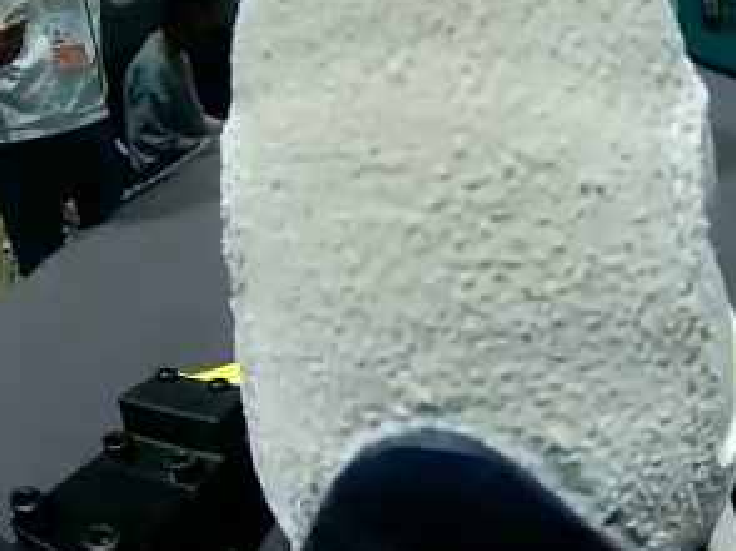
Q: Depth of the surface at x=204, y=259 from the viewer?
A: 0.308 m
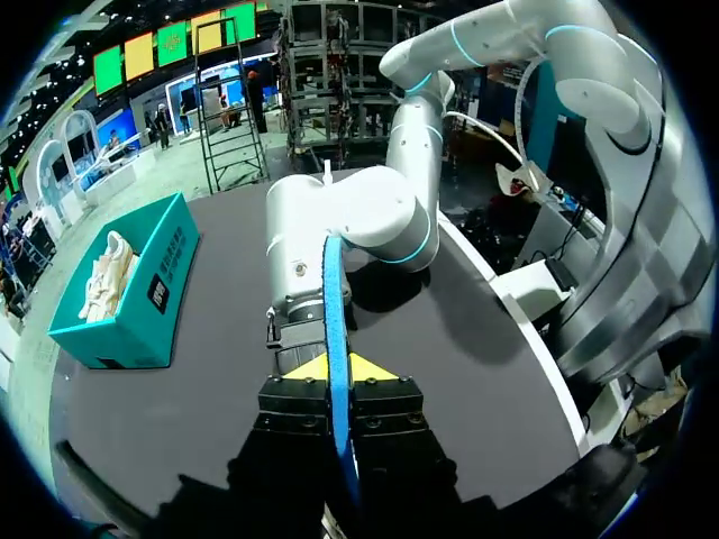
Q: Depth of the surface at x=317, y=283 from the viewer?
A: 0.246 m
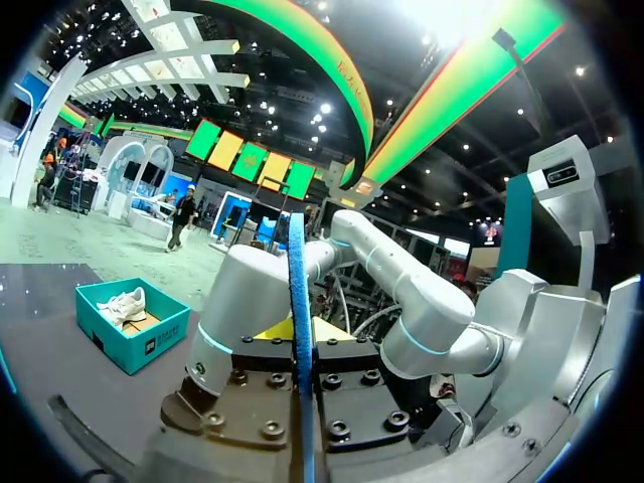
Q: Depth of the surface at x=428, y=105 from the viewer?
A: 3.197 m
